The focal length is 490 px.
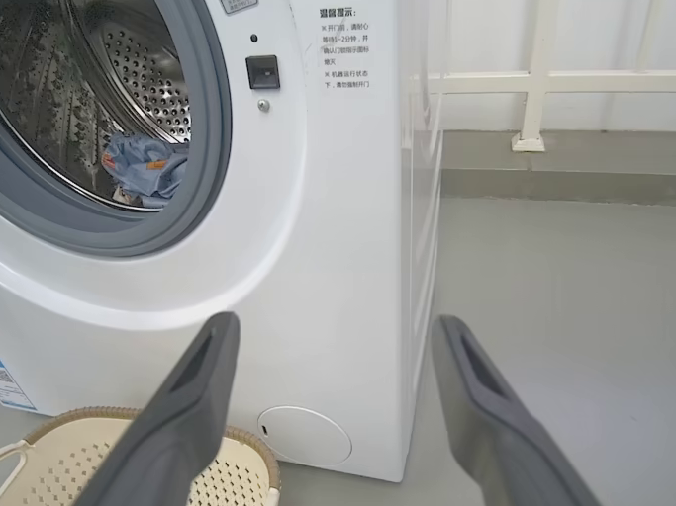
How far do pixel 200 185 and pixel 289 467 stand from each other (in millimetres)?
349

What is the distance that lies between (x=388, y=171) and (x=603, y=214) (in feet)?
2.648

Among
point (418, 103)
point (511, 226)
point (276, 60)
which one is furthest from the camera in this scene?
point (511, 226)

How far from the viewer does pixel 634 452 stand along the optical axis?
543 mm

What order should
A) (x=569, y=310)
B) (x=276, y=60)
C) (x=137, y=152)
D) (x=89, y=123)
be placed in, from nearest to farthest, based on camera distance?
(x=276, y=60)
(x=137, y=152)
(x=89, y=123)
(x=569, y=310)

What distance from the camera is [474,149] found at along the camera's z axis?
1037 millimetres

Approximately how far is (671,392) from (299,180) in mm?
555

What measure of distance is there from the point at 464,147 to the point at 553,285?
37.8cm

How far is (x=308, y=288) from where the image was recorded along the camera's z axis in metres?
0.388

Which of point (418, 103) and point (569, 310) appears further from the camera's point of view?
point (569, 310)

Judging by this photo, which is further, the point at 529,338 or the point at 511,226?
the point at 511,226

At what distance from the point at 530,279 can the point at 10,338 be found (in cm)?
74.1

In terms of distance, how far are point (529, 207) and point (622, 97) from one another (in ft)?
1.003

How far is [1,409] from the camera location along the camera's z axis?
66.2cm

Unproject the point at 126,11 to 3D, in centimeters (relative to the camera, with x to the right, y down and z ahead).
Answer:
(-27.5, -31.5, 61.8)

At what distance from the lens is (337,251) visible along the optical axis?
0.361 m

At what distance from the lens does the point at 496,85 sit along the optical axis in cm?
96.0

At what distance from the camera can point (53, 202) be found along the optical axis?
46.4 centimetres

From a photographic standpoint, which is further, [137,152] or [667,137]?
[667,137]

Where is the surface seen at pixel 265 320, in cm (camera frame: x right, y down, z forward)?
(-6.1, 5.9, 41.9)

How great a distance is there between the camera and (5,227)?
458mm

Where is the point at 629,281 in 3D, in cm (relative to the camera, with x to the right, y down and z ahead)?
(46.8, 4.6, 79.2)

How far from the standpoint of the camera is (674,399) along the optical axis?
0.595 metres
